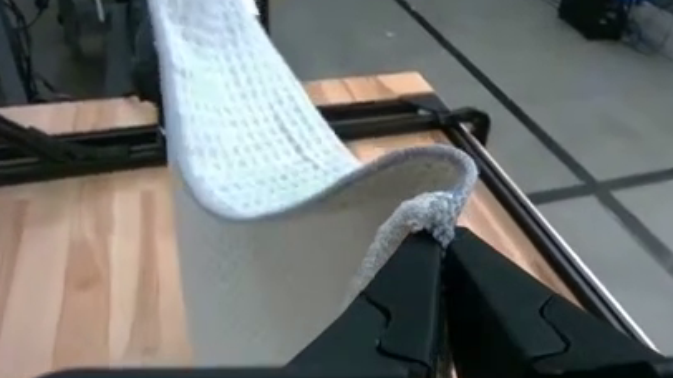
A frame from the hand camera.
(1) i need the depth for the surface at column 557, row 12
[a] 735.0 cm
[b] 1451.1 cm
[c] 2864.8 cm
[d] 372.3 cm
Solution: [d]
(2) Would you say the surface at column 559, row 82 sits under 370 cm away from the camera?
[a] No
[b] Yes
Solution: [b]
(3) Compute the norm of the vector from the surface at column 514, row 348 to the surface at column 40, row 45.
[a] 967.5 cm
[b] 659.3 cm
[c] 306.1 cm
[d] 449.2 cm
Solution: [c]
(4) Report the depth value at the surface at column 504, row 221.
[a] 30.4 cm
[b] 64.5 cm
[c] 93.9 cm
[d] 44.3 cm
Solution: [b]
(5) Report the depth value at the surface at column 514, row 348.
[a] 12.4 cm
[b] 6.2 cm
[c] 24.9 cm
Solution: [b]
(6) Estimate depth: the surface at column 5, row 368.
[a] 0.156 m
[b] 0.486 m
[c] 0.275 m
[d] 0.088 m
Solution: [b]
